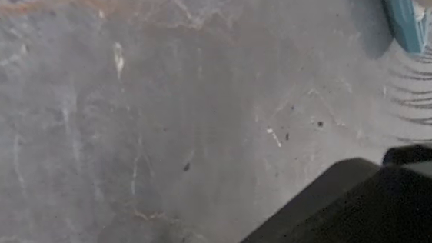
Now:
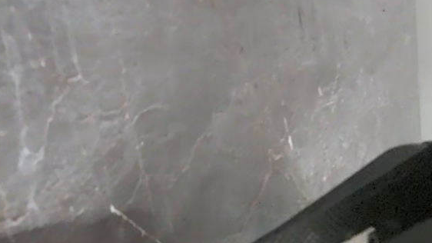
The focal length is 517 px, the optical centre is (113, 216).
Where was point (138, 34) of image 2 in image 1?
[338, 145]
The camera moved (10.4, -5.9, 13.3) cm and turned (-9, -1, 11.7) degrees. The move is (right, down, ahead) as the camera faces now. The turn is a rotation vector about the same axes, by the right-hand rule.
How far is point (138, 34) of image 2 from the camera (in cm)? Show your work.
In image 1: (338, 145)
Lens distortion: small, but non-square pixels can throw off triangulation
Depth ≈ 12.9 cm
